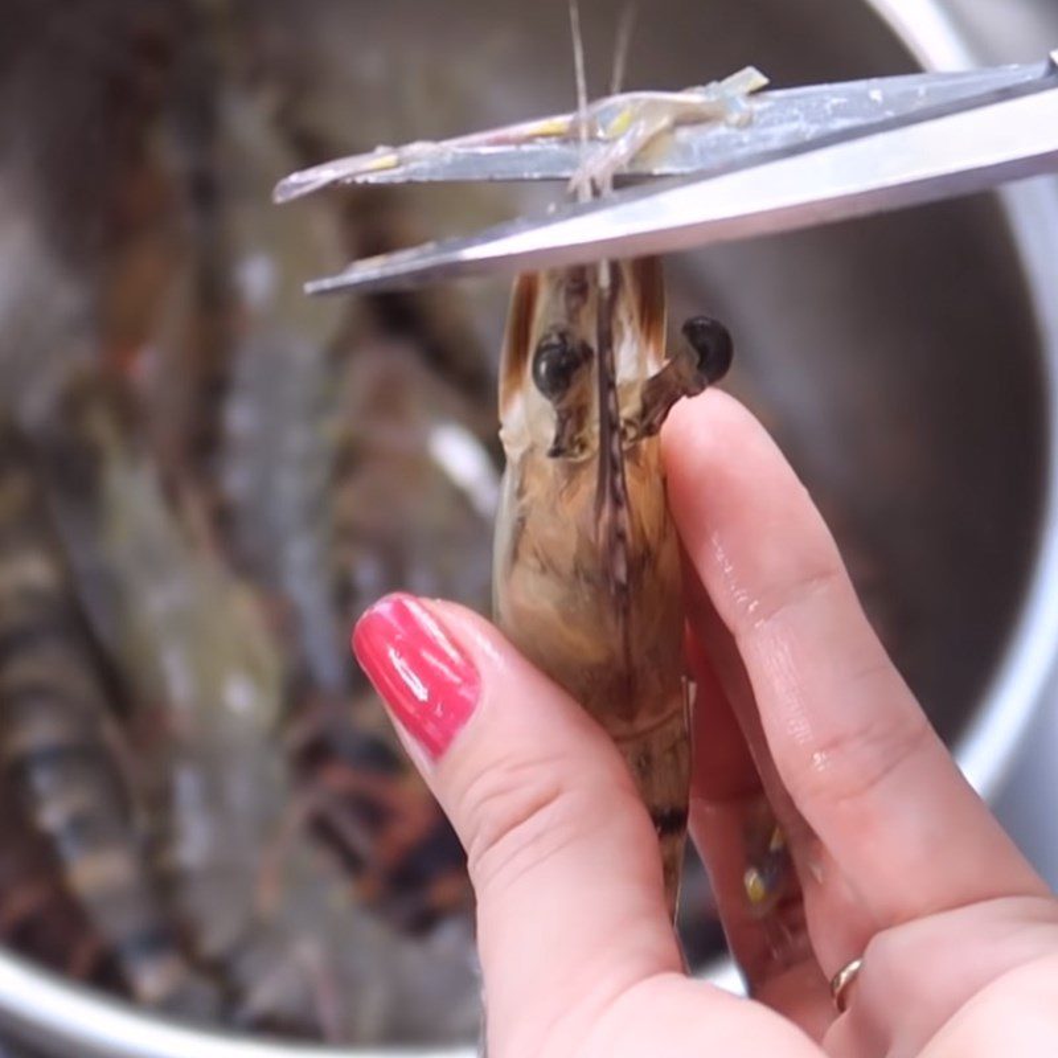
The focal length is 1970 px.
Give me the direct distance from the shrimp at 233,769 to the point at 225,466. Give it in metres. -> approx 0.06 metres
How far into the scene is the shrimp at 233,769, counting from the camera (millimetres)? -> 328 millimetres from the camera.
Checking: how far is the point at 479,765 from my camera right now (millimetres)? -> Maybe 191 millimetres.
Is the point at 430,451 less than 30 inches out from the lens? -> Yes.
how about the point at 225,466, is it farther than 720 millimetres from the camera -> No.
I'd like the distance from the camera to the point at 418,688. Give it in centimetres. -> Somewhere near 20 centimetres.
